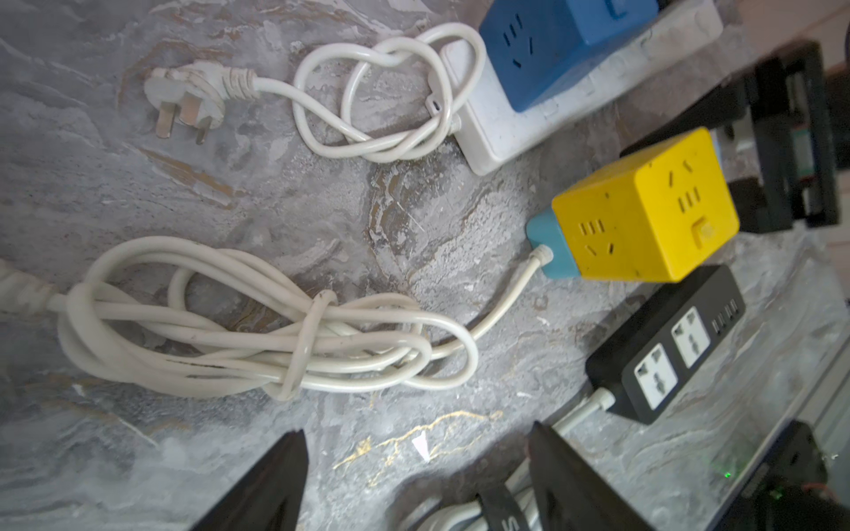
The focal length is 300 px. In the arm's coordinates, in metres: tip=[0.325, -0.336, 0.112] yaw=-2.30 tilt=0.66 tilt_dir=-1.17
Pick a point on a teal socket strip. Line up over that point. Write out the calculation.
Teal socket strip: pixel (549, 250)
Where the gripper would land: (373, 382)
Error right in the picture ~ 0.128 m
Error up in the picture ~ 0.078 m
Picture right, in the arm's axes = (cos(yaw), sin(yaw)) = (cos(-2.30), sin(-2.30)) = (-0.666, -0.746)
Picture up, in the arm's axes = (-sin(yaw), cos(yaw)) = (0.746, -0.666)
Move = error right * picture right + error up * picture up = 0.128 * (-0.666, -0.746) + 0.078 * (0.746, -0.666) = (-0.027, -0.147) m
Target = tip + move = (0.325, -0.336) + (-0.027, -0.147) = (0.298, -0.483) m
Distance to move = sqrt((-0.027)**2 + (-0.147)**2) = 0.149 m
Already lined up (within 0.02 m)? 0.149 >= 0.02, so no
